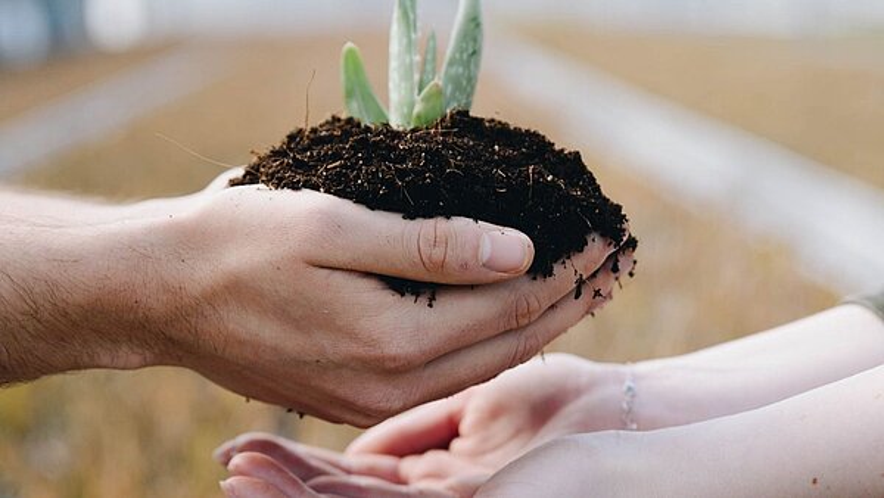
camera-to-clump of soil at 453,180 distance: 55.8 cm
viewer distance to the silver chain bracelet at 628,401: 68.7 cm
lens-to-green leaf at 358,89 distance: 63.4 cm
